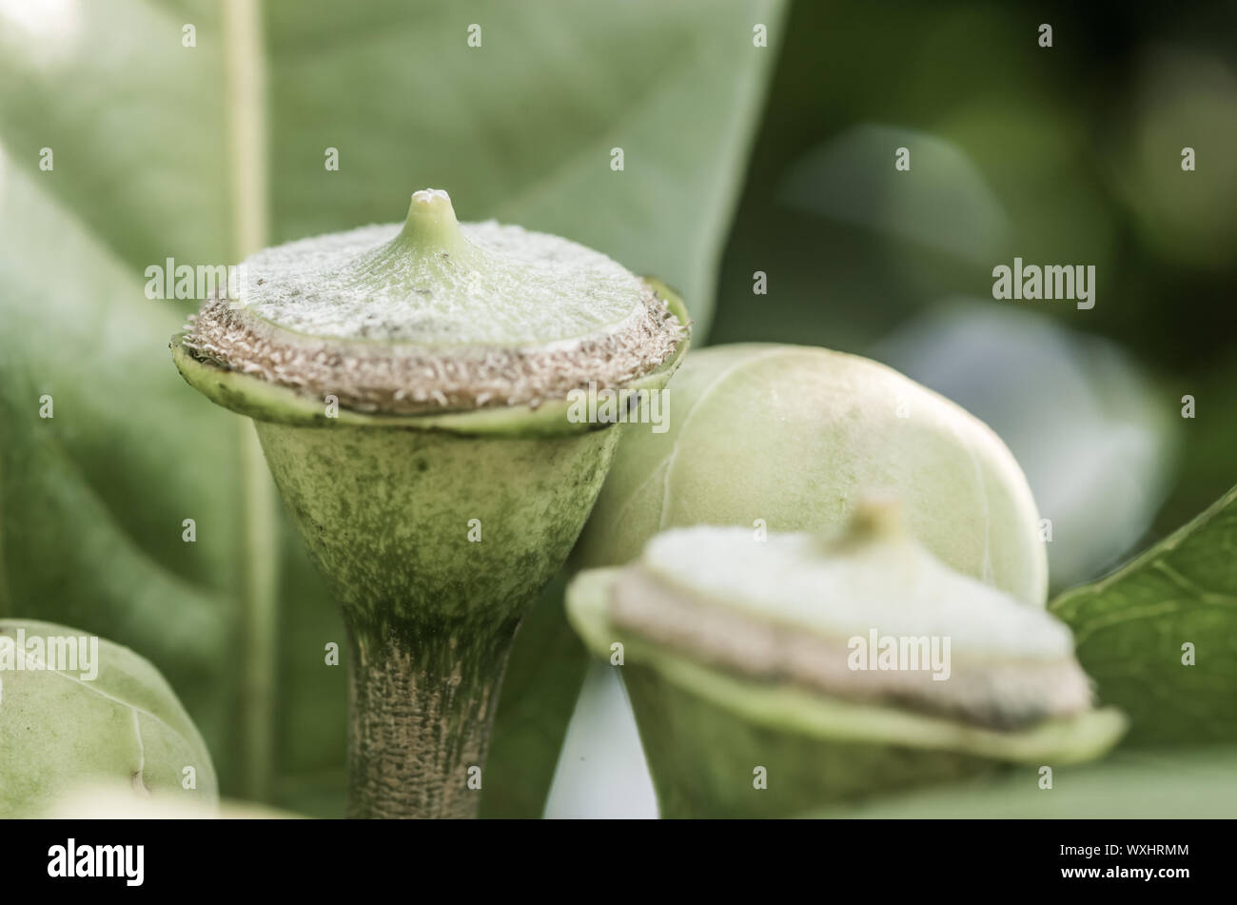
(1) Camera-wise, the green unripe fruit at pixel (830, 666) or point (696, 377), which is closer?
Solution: the green unripe fruit at pixel (830, 666)
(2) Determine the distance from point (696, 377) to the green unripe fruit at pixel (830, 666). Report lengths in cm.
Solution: about 2.2 cm
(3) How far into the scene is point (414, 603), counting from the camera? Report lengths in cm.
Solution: about 6.4 cm
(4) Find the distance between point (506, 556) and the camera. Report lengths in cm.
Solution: about 6.4 cm
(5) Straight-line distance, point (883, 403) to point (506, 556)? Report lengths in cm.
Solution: about 1.6 cm
